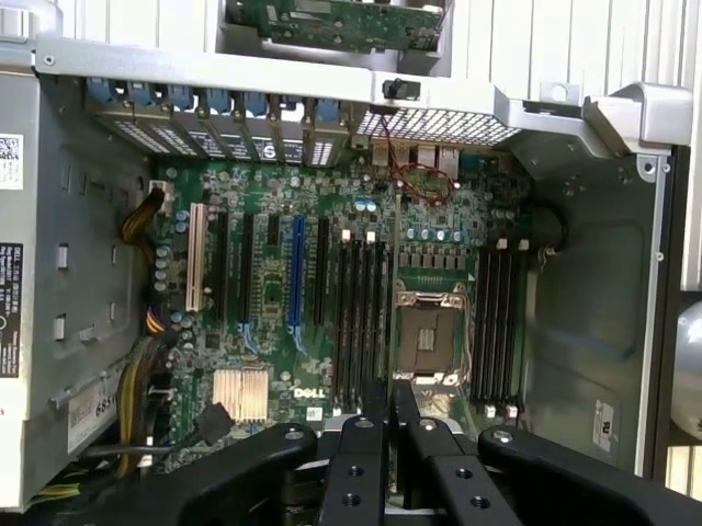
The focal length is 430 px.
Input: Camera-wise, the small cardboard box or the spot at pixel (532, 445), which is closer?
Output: No small cardboard box visible.
Input: Where in the image can you see the CPU socket?
Output: (427, 334)
